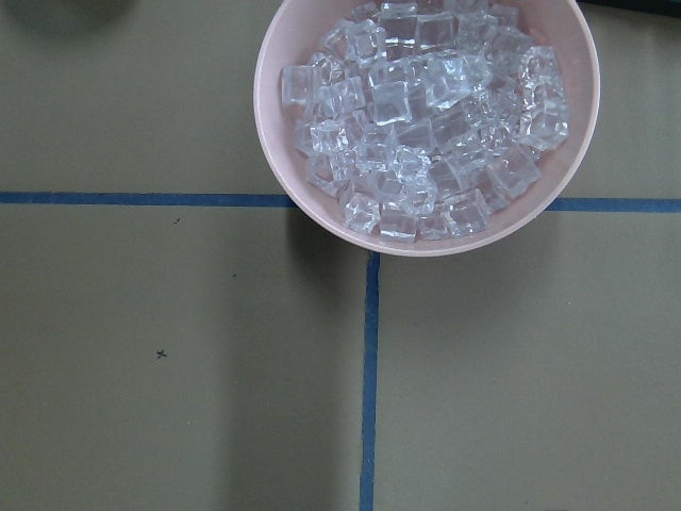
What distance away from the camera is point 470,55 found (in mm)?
320

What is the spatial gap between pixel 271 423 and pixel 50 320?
7.98 inches

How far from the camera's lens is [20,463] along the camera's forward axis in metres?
0.399

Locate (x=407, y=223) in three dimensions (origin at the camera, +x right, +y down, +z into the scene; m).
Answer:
(0.043, -0.021, 0.328)

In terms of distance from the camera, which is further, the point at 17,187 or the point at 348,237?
the point at 17,187

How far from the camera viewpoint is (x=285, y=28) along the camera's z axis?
0.313 meters

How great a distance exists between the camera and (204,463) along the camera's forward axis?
38.6 cm

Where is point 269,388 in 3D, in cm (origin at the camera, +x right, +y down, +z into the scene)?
(-5.6, 10.5, 38.6)

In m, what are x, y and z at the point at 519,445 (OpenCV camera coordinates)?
(0.132, 0.143, 0.366)

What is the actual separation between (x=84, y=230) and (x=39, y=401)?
14.5cm

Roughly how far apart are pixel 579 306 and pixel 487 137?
0.149 meters

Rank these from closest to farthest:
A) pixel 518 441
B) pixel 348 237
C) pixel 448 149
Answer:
1. pixel 348 237
2. pixel 448 149
3. pixel 518 441

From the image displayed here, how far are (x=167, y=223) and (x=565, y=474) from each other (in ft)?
1.189

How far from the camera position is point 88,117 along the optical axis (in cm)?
41.7

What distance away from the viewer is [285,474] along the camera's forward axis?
1.245 feet

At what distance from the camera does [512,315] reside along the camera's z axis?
37.3cm

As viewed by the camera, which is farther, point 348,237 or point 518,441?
point 518,441

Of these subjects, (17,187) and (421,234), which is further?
(17,187)

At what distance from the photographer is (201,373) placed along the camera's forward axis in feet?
1.285

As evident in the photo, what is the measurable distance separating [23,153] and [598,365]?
49.5 cm

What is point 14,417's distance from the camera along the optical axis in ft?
1.322

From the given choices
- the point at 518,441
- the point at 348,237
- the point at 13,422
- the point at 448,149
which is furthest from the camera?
the point at 13,422

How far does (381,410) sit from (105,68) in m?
0.364
